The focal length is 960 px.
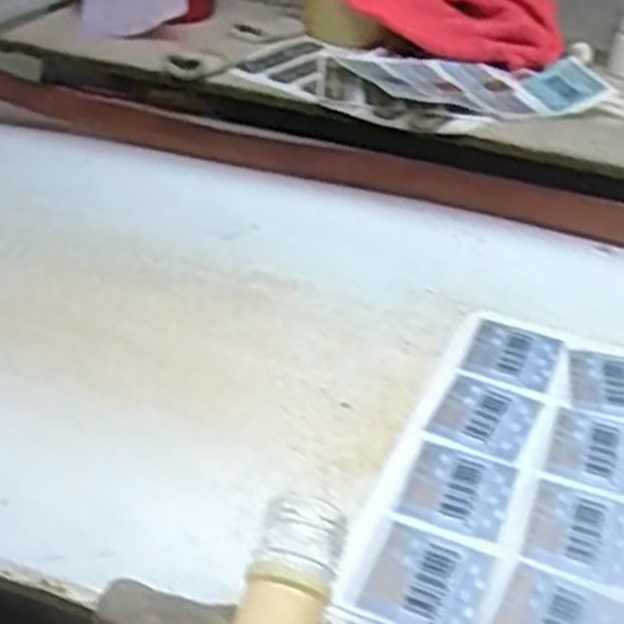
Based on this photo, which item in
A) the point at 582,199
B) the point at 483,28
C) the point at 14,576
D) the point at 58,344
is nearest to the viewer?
the point at 14,576

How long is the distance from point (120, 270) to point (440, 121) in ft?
0.846

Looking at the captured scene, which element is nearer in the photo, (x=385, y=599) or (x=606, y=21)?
(x=385, y=599)

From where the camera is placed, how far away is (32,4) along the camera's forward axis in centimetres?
77.2

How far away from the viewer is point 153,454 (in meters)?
0.422

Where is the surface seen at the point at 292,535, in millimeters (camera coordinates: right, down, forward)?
(-7, 78, 330)

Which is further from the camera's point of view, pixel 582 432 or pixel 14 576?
pixel 582 432

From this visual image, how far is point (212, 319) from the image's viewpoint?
0.510 m

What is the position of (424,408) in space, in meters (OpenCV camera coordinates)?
(0.053, 0.046, 0.459)

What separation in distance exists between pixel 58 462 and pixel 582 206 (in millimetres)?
376

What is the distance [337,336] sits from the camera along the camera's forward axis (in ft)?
1.654

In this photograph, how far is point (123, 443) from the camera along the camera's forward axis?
0.428 m

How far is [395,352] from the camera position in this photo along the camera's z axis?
0.495m

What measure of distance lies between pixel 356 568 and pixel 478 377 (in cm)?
13.9

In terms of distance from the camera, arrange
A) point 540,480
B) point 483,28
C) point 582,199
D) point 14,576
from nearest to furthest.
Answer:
point 14,576
point 540,480
point 582,199
point 483,28

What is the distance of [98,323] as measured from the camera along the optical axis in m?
0.498

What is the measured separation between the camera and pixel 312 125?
658mm

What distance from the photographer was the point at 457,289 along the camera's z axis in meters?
0.541

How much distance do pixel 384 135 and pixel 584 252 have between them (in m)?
0.155

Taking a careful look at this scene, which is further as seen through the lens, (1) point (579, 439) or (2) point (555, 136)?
(2) point (555, 136)

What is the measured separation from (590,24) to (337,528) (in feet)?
2.007

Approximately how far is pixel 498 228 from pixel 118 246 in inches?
9.15

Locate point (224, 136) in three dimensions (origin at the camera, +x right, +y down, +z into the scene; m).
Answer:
(-0.058, -0.116, 0.645)
